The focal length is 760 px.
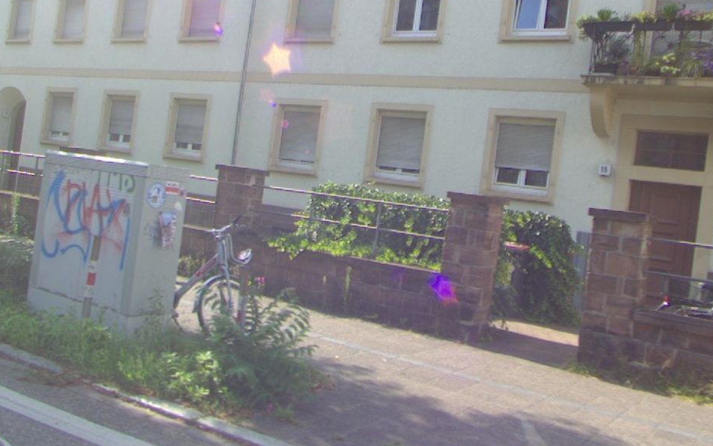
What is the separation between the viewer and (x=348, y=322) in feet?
29.9

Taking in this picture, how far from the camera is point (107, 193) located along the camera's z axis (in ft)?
21.0

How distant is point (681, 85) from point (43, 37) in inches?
738

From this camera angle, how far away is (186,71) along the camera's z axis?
19.6 m

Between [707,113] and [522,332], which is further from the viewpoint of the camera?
[707,113]

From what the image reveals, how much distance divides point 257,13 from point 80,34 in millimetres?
6918

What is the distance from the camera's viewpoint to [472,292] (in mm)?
8646

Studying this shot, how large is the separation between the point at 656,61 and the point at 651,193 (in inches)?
90.7

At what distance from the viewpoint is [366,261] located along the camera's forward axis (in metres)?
9.40

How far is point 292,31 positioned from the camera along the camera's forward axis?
18.0 metres

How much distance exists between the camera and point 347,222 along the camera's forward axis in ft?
31.2

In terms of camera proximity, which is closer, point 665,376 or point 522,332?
point 665,376

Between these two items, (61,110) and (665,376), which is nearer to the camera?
(665,376)

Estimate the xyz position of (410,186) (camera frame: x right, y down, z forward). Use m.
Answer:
(1.12, -0.73, 15.88)

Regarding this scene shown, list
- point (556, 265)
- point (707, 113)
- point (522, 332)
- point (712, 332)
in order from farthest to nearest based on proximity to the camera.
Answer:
point (707, 113), point (556, 265), point (522, 332), point (712, 332)

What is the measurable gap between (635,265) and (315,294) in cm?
390

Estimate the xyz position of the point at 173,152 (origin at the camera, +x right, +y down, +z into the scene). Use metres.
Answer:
(-4.90, -1.80, 19.95)

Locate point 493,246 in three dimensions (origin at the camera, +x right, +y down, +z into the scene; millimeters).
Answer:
(1563, 253, 8800)

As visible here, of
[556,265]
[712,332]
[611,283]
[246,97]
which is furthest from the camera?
[246,97]

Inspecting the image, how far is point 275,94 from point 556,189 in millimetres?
7169

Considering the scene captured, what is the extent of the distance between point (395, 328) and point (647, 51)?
7.80 m

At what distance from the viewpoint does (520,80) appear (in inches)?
581

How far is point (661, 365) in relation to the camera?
7530 millimetres
